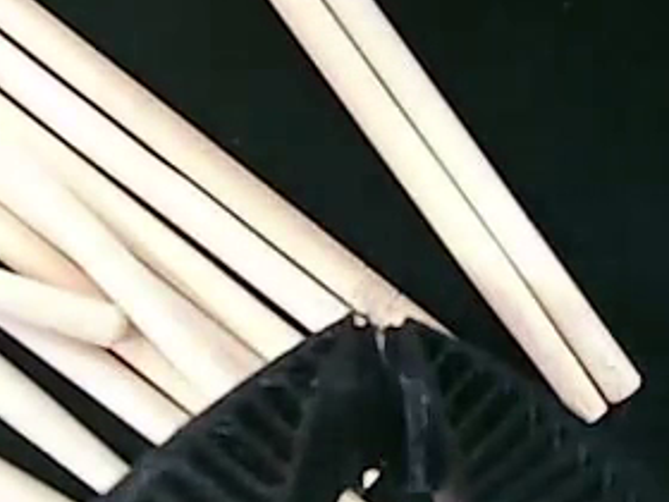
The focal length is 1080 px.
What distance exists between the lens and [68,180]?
0.152 m

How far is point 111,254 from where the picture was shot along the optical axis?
15.1 centimetres

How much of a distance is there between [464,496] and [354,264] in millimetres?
52

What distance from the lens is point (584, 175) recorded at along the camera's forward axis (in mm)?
148

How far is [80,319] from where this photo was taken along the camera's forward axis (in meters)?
0.151

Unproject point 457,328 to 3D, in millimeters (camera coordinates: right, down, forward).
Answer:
(17, 11, 150)

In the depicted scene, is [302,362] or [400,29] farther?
[400,29]

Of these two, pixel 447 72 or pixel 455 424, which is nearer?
pixel 455 424

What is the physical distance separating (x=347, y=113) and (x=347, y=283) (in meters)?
0.024

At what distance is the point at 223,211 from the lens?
0.150m

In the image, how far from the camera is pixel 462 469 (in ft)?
0.347

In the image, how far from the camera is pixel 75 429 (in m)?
0.153

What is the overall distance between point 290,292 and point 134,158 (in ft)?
0.091

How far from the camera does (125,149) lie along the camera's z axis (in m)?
0.151

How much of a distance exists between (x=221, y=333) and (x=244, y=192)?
0.019 metres

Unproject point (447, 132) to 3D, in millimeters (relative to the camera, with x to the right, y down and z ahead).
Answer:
(16, -16, 149)

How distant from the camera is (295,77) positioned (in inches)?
5.94

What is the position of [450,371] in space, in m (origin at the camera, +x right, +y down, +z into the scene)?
(0.013, 0.014, 0.123)

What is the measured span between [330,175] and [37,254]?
41 mm

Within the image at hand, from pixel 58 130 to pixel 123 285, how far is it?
23 millimetres

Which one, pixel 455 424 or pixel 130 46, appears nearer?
pixel 455 424
